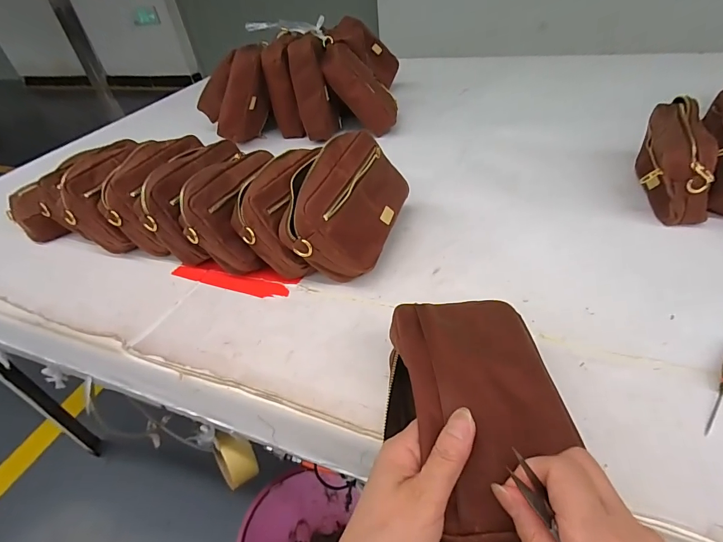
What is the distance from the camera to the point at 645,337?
0.394 metres

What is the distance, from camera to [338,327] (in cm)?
44.5

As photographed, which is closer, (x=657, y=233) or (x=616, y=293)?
(x=616, y=293)

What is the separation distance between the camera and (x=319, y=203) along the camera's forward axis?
450 mm

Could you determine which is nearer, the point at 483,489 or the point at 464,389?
the point at 483,489

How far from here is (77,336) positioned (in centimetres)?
48.3

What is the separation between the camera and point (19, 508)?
3.733 ft

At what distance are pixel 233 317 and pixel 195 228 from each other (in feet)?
0.397

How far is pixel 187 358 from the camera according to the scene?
42.1cm

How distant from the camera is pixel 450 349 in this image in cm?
29.9

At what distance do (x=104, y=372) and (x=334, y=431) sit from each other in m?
0.350

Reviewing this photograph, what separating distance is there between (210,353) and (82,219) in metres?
0.325

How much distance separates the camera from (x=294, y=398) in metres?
0.369

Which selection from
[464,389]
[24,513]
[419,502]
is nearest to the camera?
[419,502]

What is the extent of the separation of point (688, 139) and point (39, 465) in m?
1.735

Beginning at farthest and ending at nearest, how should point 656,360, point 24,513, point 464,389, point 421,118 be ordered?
1. point 24,513
2. point 421,118
3. point 656,360
4. point 464,389

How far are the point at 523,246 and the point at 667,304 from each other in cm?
17.0

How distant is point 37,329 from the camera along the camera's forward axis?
0.520 m

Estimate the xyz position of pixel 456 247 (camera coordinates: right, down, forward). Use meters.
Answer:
(0.131, -0.032, 0.529)

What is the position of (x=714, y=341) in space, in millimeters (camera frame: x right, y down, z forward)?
(348, 69, 380)

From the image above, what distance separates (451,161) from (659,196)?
32.3cm

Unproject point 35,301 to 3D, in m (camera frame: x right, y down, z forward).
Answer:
(-0.473, 0.044, 0.559)
